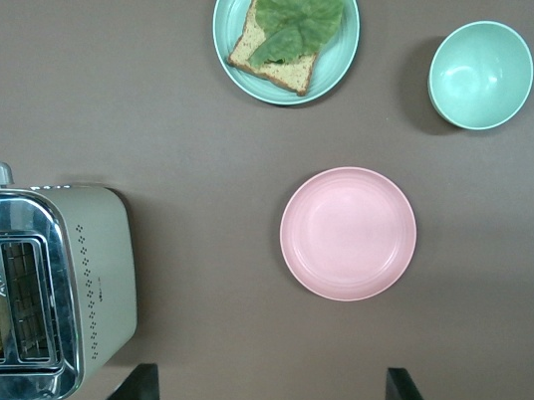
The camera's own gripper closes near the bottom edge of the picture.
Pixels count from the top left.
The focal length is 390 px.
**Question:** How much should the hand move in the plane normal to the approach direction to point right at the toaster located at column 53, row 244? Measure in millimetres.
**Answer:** 256 millimetres to the left, 38 millimetres up

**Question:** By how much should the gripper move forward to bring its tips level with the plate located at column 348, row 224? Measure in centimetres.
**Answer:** 42.7 centimetres

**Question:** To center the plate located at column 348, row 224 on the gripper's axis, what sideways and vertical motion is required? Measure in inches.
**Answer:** 3.4 inches to the right, 2.1 inches up

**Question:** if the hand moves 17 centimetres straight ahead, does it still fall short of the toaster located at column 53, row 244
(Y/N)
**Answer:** Y

